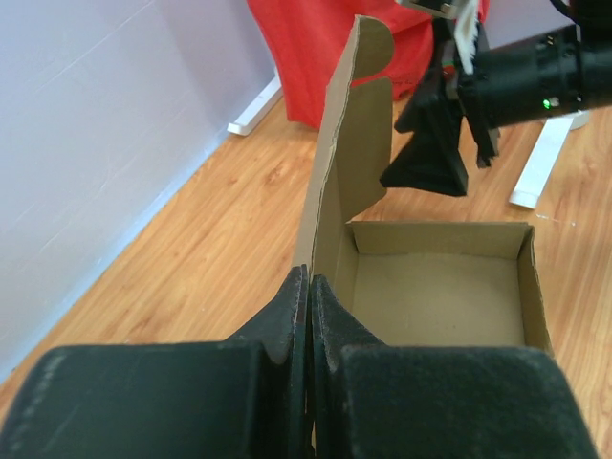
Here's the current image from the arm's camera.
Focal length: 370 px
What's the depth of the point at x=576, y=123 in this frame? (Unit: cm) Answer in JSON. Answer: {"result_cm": 49.1}
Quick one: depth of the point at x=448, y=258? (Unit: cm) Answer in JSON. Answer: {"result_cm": 42.7}
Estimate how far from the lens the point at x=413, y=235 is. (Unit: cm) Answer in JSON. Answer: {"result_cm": 41.3}
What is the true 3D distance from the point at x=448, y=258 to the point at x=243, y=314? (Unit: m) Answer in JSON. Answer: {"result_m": 0.258}
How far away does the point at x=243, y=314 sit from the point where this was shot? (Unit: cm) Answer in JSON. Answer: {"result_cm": 47.3}
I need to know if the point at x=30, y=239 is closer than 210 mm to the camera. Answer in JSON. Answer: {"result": false}
